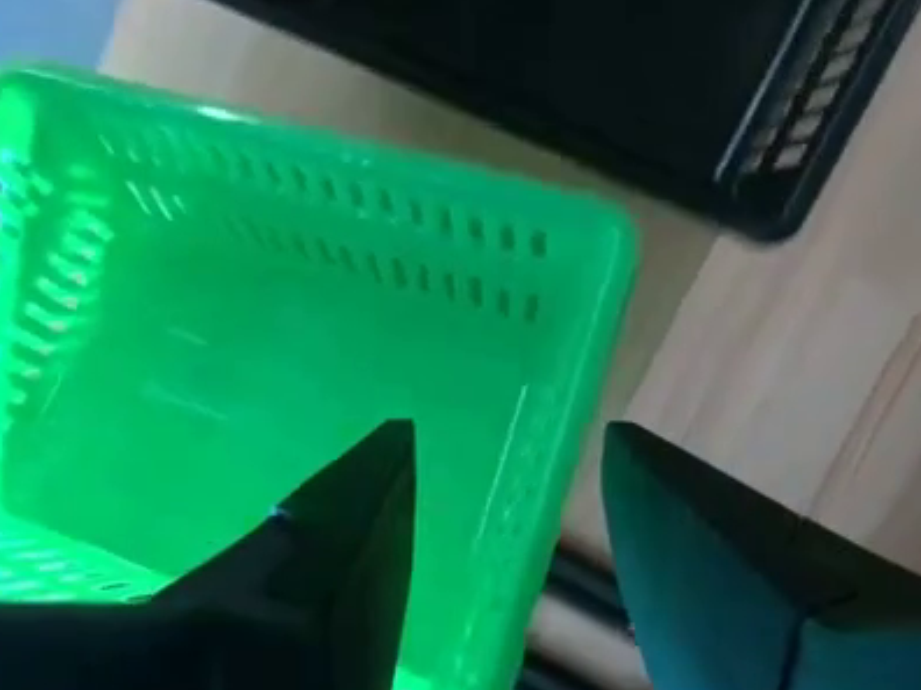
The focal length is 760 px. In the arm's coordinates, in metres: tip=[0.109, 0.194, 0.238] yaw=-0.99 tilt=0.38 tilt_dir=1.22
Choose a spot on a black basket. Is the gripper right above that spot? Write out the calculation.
Black basket: pixel (668, 38)
Where the gripper would land: (558, 409)
Gap right in the picture: about 0.025 m
Gap up in the picture: about 0.094 m
Picture right, in the arm's axes = (cos(yaw), sin(yaw)) = (cos(-0.99), sin(-0.99)) = (0.549, -0.836)
Picture up, in the arm's axes = (-sin(yaw), cos(yaw)) = (0.836, 0.549)
Move = gap right * picture right + gap up * picture up = 0.025 * (0.549, -0.836) + 0.094 * (0.836, 0.549) = (0.092, 0.031) m
New position = tip + move = (0.109, 0.194) + (0.092, 0.031) = (0.201, 0.225) m
Length of the move = sqrt(0.092^2 + 0.031^2) = 0.097 m
Lined up (within 0.02 m)? 0.097 >= 0.02, so no
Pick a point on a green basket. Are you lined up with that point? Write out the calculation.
Green basket: pixel (182, 284)
Where the gripper would land: (558, 409)
Gap right in the picture: about -0.116 m
Gap up in the picture: about 0.027 m
Picture right, in the arm's axes = (cos(yaw), sin(yaw)) = (cos(-0.99), sin(-0.99)) = (0.549, -0.836)
Picture up, in the arm's axes = (-sin(yaw), cos(yaw)) = (0.836, 0.549)
Move = gap right * picture right + gap up * picture up = -0.116 * (0.549, -0.836) + 0.027 * (0.836, 0.549) = (-0.041, 0.112) m
New position = tip + move = (0.109, 0.194) + (-0.041, 0.112) = (0.068, 0.306) m
Length of the move = sqrt((-0.041)^2 + 0.112^2) = 0.119 m
Lined up (within 0.02 m)? 0.119 >= 0.02, so no
